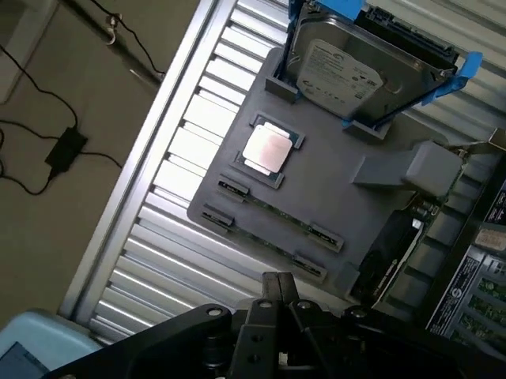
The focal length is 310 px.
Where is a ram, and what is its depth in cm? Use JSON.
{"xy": [277, 211], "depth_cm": 33.3}
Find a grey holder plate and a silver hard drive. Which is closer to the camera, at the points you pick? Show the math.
Grey holder plate: pixel (333, 197), depth: about 33.2 cm
Silver hard drive: pixel (348, 71), depth: about 22.8 cm
Compare the depths: 22.8 < 33.2
Closer to the camera: silver hard drive
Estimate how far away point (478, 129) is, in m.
0.338
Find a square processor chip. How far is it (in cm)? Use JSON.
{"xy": [267, 148], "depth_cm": 31.8}
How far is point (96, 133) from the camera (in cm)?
118.0
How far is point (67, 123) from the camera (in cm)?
118.4
